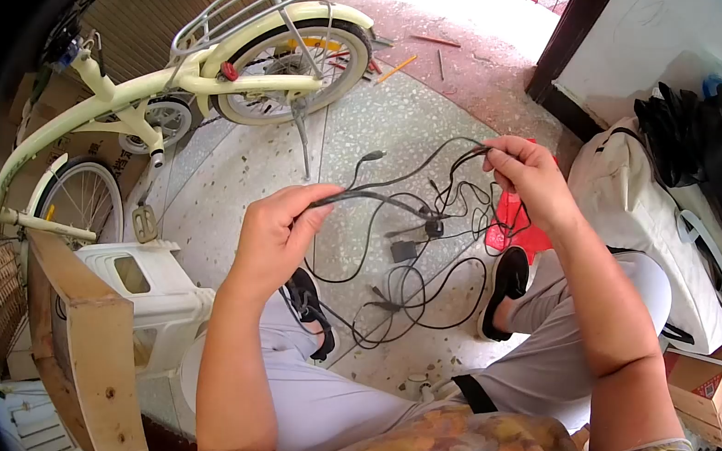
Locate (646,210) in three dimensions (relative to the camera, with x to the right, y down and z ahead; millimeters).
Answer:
(478, -46, 297)

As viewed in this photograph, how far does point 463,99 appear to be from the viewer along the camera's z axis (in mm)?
707

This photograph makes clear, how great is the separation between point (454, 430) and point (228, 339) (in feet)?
0.79

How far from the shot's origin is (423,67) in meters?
0.75

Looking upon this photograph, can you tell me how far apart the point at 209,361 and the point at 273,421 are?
0.09 metres

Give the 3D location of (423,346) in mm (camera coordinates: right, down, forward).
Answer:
(146, 287, 620)

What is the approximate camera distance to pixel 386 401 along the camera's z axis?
349 mm

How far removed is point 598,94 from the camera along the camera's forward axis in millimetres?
483

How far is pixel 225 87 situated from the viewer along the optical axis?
0.43m

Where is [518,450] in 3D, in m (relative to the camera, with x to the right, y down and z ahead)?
(0.132, 0.195, 0.159)

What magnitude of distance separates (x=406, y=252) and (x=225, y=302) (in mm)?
489

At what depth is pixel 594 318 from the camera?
19.5 centimetres

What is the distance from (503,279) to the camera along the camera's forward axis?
1.779 feet

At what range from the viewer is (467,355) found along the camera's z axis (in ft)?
1.96

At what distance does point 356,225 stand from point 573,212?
529mm

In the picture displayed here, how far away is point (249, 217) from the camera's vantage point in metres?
0.22

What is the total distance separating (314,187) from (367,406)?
0.969ft
